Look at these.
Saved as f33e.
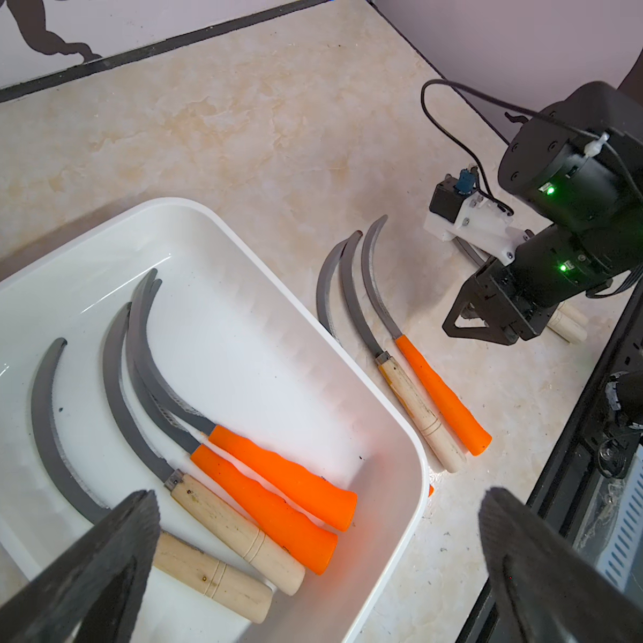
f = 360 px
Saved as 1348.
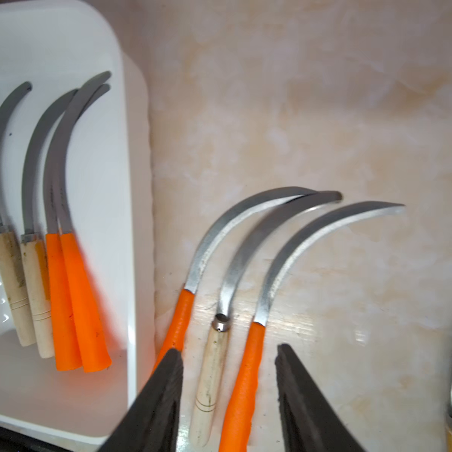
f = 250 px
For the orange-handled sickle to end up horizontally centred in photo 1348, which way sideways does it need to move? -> right
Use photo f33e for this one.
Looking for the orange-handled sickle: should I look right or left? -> right
